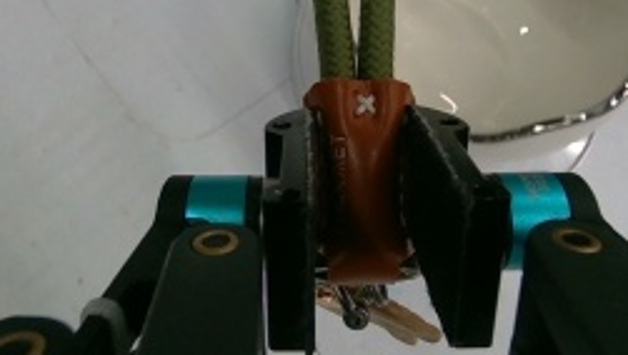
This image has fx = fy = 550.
Query: how far point (476, 298) from point (293, 206)
I need it in cm. Return JSON.
Result: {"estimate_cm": 2.8}
Query: Given point (476, 298) and point (411, 23), return the one closer to the camera. Return JSON.
Result: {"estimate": "point (476, 298)"}
Query: Give the depth of point (86, 103) relative to the camera. I need it in cm. Return JSON.
Result: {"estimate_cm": 26.3}
Query: In three-dimensional space, how far apart are point (86, 103) and point (411, 23), in cm? Return JSON.
Result: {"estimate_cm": 17.0}
Query: Distance from camera to point (128, 231): does it exceed 11 centimeters? Return JSON.
Result: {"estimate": true}
